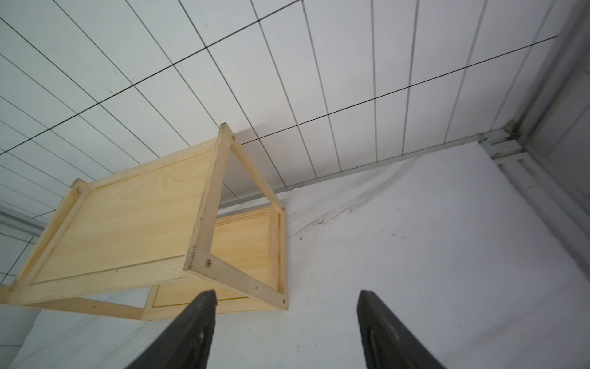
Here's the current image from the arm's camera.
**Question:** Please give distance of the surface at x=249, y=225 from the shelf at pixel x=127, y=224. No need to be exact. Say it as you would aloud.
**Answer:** two hundred fifteen millimetres

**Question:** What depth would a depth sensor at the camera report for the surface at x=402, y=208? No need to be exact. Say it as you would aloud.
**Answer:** three hundred sixty-six millimetres

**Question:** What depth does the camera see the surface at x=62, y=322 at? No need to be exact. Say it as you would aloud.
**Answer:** five hundred eight millimetres

